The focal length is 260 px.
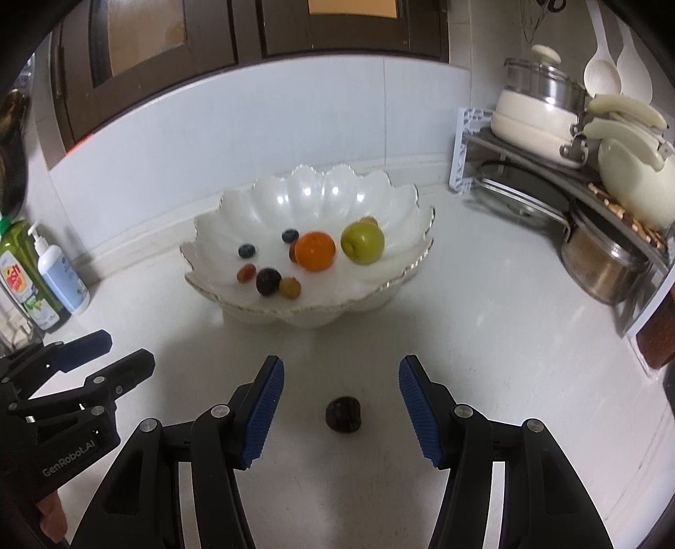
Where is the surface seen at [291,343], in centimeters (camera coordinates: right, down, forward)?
(-4.8, 5.1, 24.0)

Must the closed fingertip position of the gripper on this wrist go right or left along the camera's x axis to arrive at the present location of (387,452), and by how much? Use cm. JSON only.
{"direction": "right", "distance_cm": 3.3}

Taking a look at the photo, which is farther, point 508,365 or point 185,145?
point 185,145

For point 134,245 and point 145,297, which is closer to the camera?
point 145,297

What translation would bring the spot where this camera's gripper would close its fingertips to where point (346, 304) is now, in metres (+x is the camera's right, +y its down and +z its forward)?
(0.002, -0.026, 0.061)

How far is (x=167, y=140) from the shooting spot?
0.880 ft

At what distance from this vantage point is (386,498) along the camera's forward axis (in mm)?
140

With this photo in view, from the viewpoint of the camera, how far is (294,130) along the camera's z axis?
0.33 metres

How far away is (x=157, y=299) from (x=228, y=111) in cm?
28.2

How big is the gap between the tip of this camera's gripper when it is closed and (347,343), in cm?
10.8

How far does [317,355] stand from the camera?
0.23 m

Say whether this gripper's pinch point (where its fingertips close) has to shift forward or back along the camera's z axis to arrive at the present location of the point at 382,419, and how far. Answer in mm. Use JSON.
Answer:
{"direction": "forward", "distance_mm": 56}

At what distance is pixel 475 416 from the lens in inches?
2.74

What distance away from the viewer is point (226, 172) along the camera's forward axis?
34.3cm

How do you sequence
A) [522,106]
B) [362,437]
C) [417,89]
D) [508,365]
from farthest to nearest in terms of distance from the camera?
1. [417,89]
2. [522,106]
3. [508,365]
4. [362,437]

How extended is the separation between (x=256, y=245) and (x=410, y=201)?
0.682ft

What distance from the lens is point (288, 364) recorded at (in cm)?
22.5

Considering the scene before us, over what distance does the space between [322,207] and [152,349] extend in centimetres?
30.2

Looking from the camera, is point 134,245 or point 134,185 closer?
point 134,185

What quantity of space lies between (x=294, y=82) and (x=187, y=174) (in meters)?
0.21

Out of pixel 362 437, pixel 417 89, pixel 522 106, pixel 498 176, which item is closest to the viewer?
pixel 362 437

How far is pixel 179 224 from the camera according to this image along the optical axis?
0.36 m

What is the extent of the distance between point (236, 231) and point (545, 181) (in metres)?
0.58

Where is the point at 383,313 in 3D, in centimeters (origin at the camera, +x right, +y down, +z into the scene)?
(4.1, 2.4, 25.7)

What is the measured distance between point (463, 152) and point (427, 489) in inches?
18.10

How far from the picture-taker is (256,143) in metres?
0.33

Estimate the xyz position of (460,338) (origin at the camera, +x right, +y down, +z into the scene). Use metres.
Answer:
(0.114, 0.047, 0.229)
